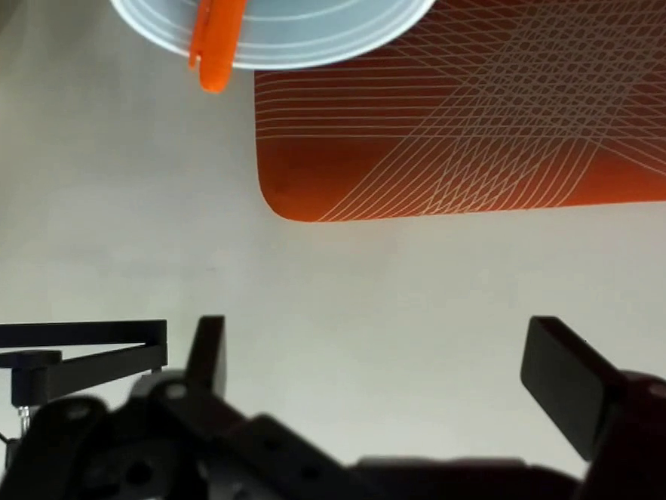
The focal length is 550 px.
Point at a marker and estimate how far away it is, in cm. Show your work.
Position in the image: (219, 45)
Edges: (191, 38), (236, 48)
Apparent span = √((236 - 191)² + (48 - 38)²) = 46 px
Physical span ≈ 1.5 cm
Distance = focal length × physical span / apparent span = 550 × 1.5 / 46 = 17.9 cm
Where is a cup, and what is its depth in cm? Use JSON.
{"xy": [310, 38], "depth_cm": 19.1}
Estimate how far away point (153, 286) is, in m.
1.06
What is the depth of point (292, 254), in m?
0.99
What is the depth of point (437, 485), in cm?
9.1
